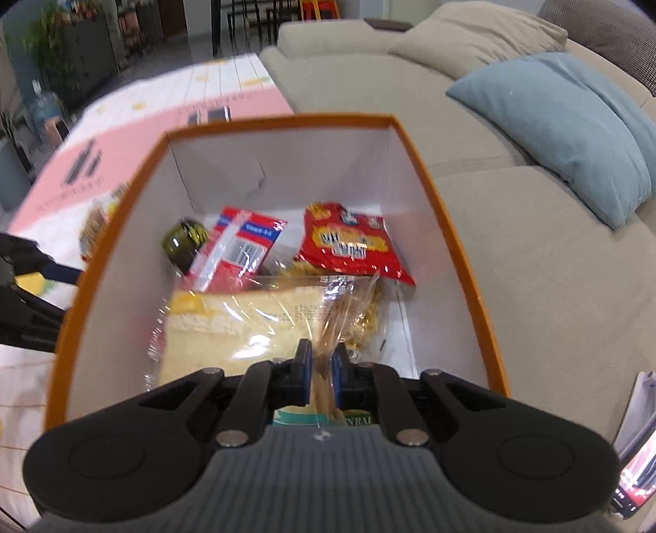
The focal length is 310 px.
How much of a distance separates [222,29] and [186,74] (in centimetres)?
340.2

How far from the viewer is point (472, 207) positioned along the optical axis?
33.5cm

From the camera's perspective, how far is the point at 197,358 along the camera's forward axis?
158mm

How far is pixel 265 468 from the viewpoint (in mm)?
47

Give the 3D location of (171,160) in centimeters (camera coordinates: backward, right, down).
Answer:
(-25.1, -14.5, -11.0)

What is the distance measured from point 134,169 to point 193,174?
229mm

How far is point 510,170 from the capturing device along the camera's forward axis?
39.0 centimetres

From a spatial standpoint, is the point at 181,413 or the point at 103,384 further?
the point at 103,384

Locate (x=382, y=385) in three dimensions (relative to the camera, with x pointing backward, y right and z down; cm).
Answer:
(-8.2, 1.7, 3.1)

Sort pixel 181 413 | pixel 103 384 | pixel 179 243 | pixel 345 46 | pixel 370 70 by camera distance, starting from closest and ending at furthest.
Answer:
pixel 181 413 → pixel 103 384 → pixel 179 243 → pixel 370 70 → pixel 345 46

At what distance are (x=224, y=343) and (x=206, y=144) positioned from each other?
0.627 ft

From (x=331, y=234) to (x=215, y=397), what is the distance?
0.188 m

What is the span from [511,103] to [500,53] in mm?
306

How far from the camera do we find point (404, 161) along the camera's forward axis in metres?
0.226

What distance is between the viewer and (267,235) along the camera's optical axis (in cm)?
23.2

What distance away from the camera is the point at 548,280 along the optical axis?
0.264 meters

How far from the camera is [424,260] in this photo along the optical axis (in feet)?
0.676

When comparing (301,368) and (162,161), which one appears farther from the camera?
(162,161)

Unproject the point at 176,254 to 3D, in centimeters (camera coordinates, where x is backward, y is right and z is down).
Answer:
(-23.0, -12.0, -1.8)

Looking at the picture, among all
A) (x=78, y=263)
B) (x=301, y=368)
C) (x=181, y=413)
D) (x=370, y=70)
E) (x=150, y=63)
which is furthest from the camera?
(x=150, y=63)

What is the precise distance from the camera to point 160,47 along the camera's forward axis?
3341mm

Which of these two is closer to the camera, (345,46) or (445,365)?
(445,365)
